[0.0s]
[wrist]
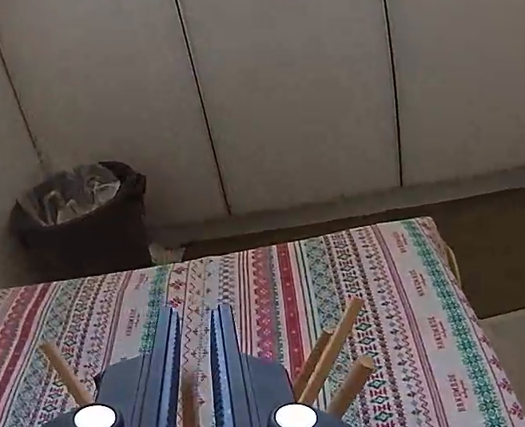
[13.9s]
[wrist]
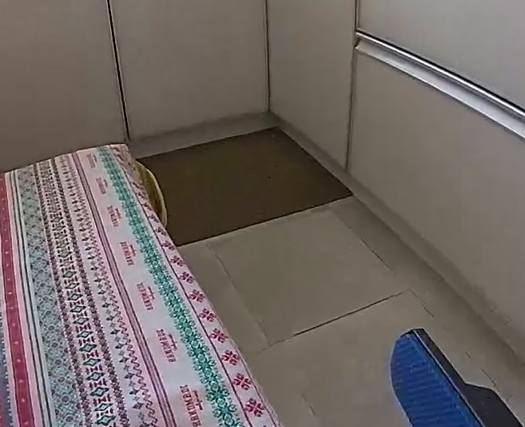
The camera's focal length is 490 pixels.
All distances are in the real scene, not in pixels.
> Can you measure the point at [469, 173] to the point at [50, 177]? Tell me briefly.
Just about 629mm.
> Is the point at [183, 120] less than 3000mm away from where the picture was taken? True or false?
true
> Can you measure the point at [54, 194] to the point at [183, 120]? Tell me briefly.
Looks like 689mm.
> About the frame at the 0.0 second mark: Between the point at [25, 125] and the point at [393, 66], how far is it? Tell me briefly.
Roughly 790mm.
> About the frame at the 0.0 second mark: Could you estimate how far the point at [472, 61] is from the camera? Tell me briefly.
I'd estimate 930mm.
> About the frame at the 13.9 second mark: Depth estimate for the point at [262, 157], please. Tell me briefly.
1282mm, roughly.
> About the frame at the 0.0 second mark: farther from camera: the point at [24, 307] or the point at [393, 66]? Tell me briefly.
The point at [393, 66], it's more distant.
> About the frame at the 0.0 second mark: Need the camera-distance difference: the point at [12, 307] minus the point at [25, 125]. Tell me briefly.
I'd say -422mm.
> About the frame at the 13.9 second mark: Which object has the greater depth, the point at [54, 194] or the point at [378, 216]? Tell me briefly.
I'd go with the point at [378, 216].
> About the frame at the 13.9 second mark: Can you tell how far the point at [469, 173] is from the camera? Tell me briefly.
732mm, roughly.
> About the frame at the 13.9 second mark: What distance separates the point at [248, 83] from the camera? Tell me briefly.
It's about 1272mm away.
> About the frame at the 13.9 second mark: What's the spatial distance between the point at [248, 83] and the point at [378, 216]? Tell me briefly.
Looks like 508mm.
